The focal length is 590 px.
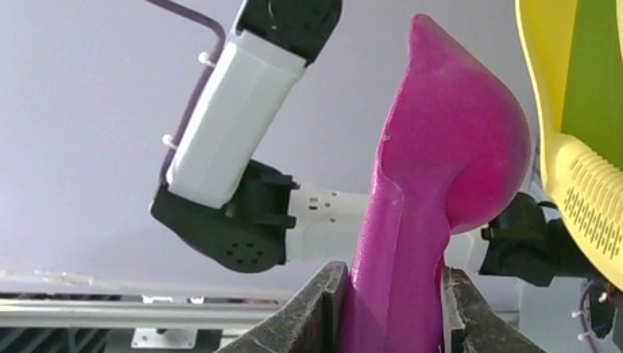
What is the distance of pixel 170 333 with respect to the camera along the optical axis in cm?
114.4

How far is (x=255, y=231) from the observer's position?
0.55 meters

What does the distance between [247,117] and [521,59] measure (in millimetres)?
508

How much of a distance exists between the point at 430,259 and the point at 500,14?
74.4 cm

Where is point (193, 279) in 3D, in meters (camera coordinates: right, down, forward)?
(-0.194, 0.175, 1.035)

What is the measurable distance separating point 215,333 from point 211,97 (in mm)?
758

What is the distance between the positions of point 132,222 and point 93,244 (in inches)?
3.25

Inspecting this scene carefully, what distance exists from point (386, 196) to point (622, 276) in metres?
0.30

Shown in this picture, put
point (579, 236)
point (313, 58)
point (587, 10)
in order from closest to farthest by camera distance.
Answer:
point (313, 58), point (579, 236), point (587, 10)

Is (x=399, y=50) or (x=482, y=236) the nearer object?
(x=482, y=236)

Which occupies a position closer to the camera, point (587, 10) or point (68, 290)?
point (587, 10)

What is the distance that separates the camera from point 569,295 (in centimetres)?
68.2

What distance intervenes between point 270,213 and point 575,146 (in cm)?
28.8

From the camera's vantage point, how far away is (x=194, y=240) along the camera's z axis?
55.2 cm

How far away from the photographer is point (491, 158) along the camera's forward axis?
166 millimetres

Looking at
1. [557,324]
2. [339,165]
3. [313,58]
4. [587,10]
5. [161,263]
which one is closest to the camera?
[313,58]

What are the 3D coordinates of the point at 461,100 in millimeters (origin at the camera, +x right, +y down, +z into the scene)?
(45, -23, 171)

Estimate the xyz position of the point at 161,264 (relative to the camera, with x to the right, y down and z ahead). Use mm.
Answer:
(-245, 149, 1033)

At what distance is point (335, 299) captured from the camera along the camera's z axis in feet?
0.40

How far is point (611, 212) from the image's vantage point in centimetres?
40.4

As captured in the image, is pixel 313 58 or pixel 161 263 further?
pixel 161 263

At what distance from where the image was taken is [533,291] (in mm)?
820

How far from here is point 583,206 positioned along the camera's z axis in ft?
1.50
